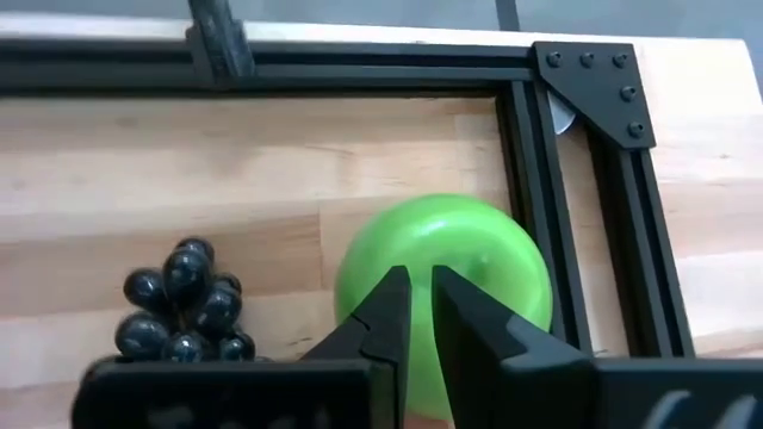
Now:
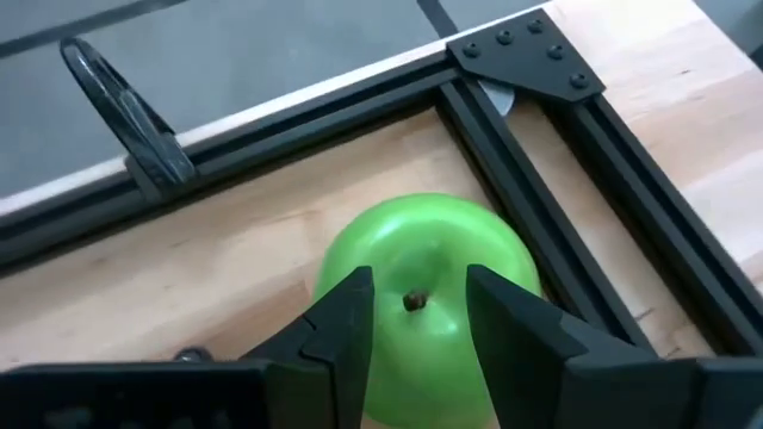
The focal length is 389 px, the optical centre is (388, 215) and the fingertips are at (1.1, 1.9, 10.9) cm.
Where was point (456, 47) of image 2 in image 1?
[541, 50]
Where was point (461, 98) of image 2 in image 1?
[526, 101]
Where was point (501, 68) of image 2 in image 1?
[573, 88]
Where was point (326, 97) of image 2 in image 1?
[401, 47]
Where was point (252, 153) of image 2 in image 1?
[314, 74]
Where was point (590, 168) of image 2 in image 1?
[608, 212]
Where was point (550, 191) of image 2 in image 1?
[569, 219]
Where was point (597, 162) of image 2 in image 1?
[618, 209]
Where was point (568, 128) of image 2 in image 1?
[607, 168]
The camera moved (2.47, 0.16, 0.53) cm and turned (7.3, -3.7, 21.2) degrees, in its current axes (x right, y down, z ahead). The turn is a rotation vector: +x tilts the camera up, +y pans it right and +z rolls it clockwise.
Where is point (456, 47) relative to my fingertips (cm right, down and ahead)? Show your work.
Match in image 1: (541, 50)
Lens distortion: small
Without the rotation = (541, 50) rotated by (-7.3, 3.7, -21.2) degrees = (501, 55)
Shift in x = 501 - 456 = 45 px
Pixels from centre = 501 - 388 = 113 px
Depth = (focal length * move right - pixels from centre * move ahead) / shift = (389 * 2.47 - 113 * 0.53) / 45 = (960.83 - 59.89) / 45 = 900.94 / 45 = 20.0 cm
Right of the camera = (x - centre x) * depth / focal length = (456 - 388) * 20.0 / 389 = 3.5 cm
Down from the camera = (y - centre y) * depth / focal length = (47 - 215) * 20.0 / 389 = -8.6 cm
From the fingertips = (right, down, depth) - fingertips = (3.5, -8.6, 20.0) - (1.1, 1.9, 10.9) = (2.4, -10.5, 9.1) cm
Between the fingers? no
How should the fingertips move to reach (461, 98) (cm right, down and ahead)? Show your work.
Match in image 1: (526, 101)
Lens distortion: small
Without the rotation = (526, 101) rotated by (-7.3, 3.7, -21.2) degrees = (507, 105)
Shift in x = 507 - 461 = 46 px
Pixels from centre = 507 - 388 = 119 px
Depth = (focal length * move right - pixels from centre * move ahead) / shift = (389 * 2.47 - 119 * 0.53) / 46 = (960.83 - 63.07) / 46 = 897.76 / 46 = 19.5 cm
Right of the camera = (x - centre x) * depth / focal length = (461 - 388) * 19.5 / 389 = 3.7 cm
Down from the camera = (y - centre y) * depth / focal length = (98 - 215) * 19.5 / 389 = -5.9 cm
From the fingertips = (right, down, depth) - fingertips = (3.7, -5.9, 19.5) - (1.1, 1.9, 10.9) = (2.6, -7.8, 8.6) cm
Between the fingers? no
